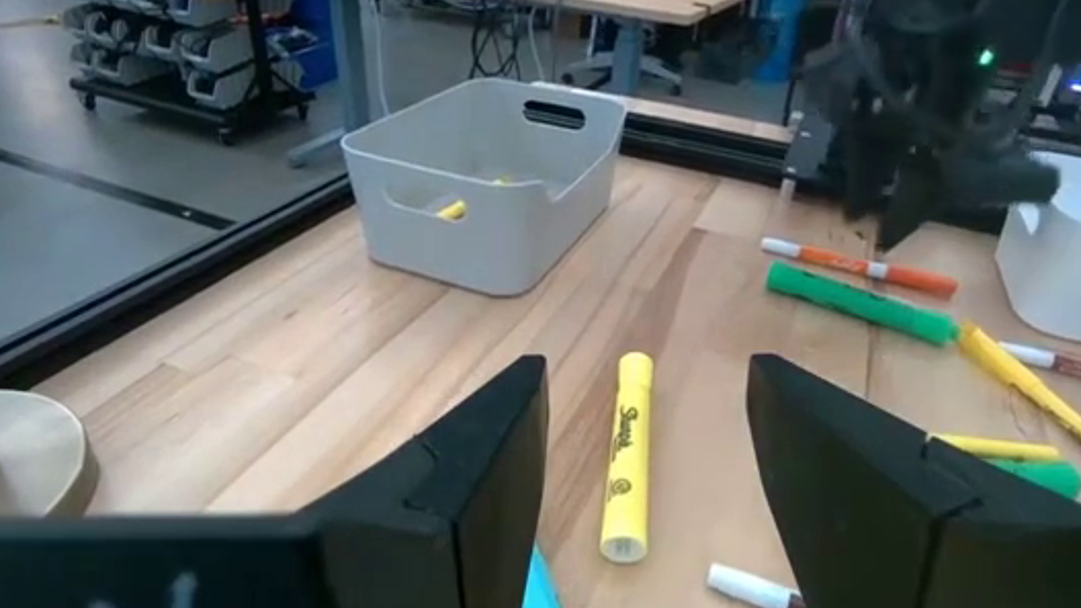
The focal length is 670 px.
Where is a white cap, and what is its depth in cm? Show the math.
Pixel: (731, 582)
Edges: (710, 574), (788, 603)
Apparent size = √((788 − 710)² + (603 − 574)²) = 83 px
Physical size ≈ 3.1 cm
Depth = focal length × physical size ÷ apparent size = 670 × 3.1 ÷ 83 = 25.0 cm
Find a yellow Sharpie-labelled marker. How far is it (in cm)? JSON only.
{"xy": [1045, 451], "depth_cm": 32.6}
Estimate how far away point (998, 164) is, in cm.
35.2
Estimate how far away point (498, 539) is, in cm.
7.4
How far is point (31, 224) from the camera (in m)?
2.14
